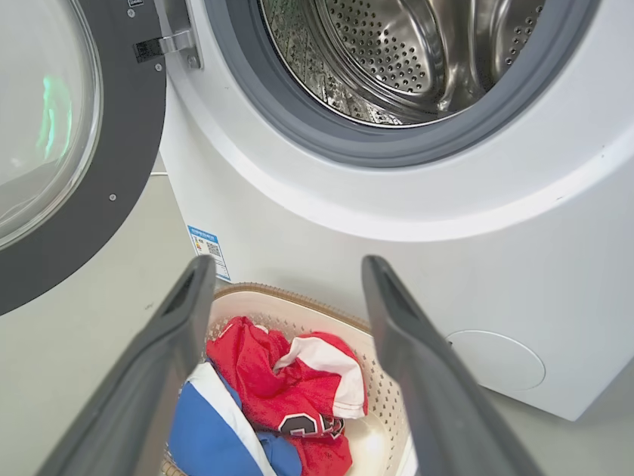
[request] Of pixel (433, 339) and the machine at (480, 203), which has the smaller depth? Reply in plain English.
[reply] Pretty sure it's pixel (433, 339).
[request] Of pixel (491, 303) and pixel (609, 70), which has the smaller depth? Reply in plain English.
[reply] Pretty sure it's pixel (609, 70).
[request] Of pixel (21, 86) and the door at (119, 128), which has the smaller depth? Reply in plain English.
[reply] Pretty sure it's pixel (21, 86).
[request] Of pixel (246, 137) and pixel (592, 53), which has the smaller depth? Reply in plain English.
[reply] Pretty sure it's pixel (592, 53).
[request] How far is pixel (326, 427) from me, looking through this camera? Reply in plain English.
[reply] Close to 43.8 cm.
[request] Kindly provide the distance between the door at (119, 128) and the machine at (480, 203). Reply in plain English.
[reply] Estimated: 38.5 cm.
